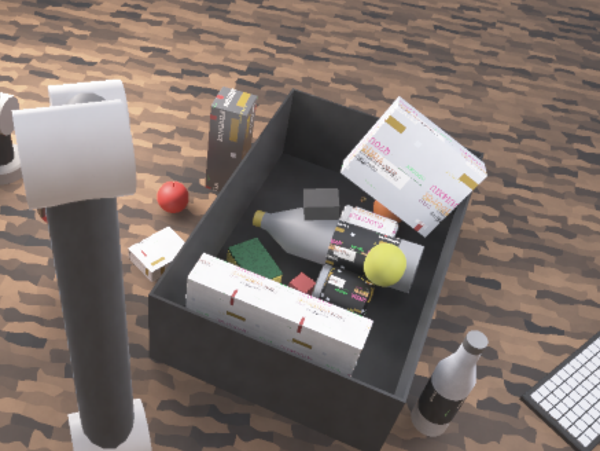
Operator: Tell me the distance from the camera to the box at pixel (228,135). Report lengths in centimeters.
Robot: 133cm.
Operator: I'm wondering how far the box at pixel (228,135) is from the sponge at pixel (254,259). Report lengths in centimeters.
Robot: 24cm.
Operator: The bottle at pixel (335,242) is less than 90cm from camera, true? (Y/N)
Robot: N.
